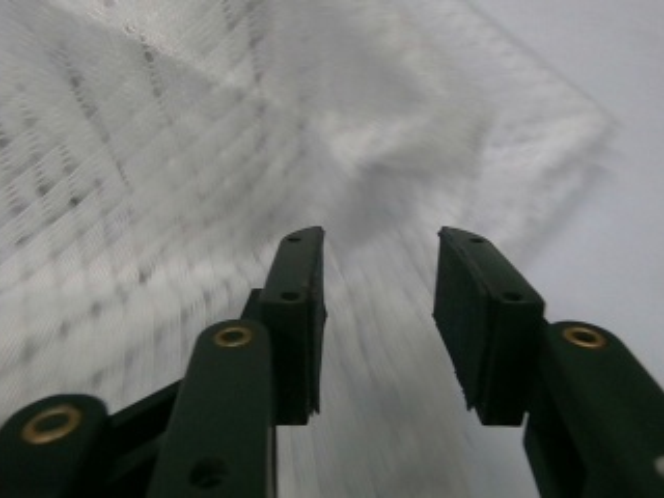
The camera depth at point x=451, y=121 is 18.0 cm.
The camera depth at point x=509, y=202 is 16.0 cm.
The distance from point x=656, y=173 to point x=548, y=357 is 14.1 cm.
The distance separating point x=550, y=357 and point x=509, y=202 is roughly 10.5 cm.
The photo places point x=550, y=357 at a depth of 6.4 cm.
